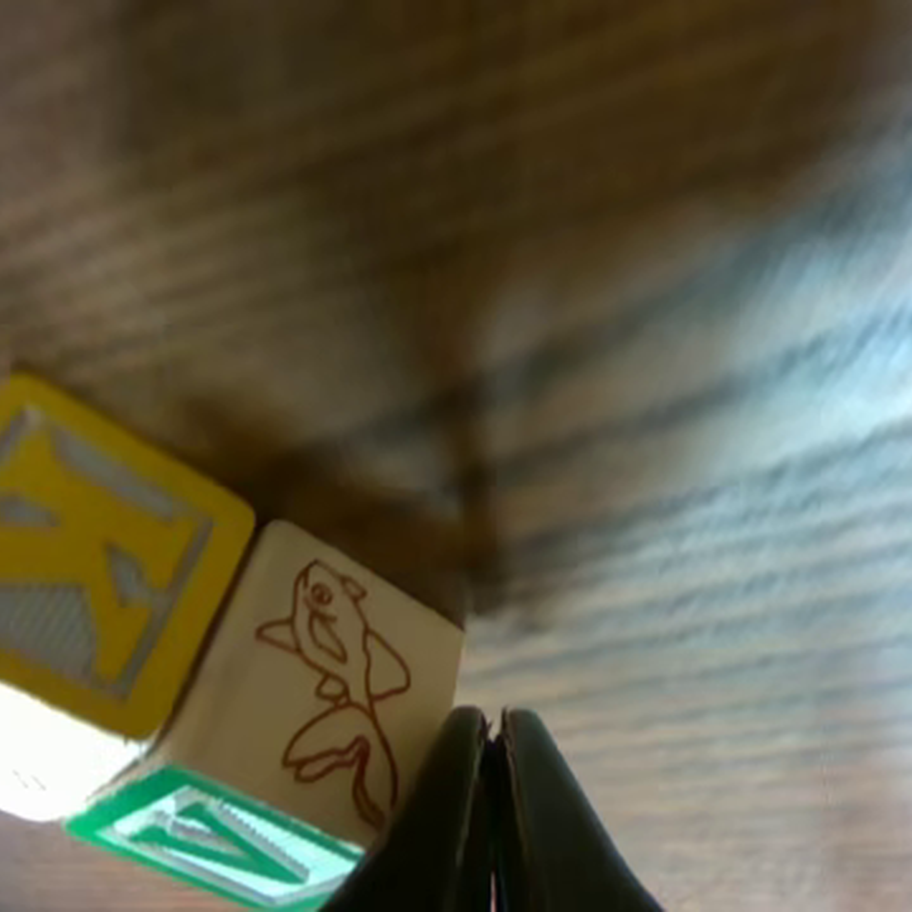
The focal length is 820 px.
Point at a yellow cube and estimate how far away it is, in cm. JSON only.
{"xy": [8, 616], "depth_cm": 7.3}
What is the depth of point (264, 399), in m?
0.083
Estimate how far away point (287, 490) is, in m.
0.092
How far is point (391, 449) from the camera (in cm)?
8.5
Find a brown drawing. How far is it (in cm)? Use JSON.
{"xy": [340, 743], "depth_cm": 8.8}
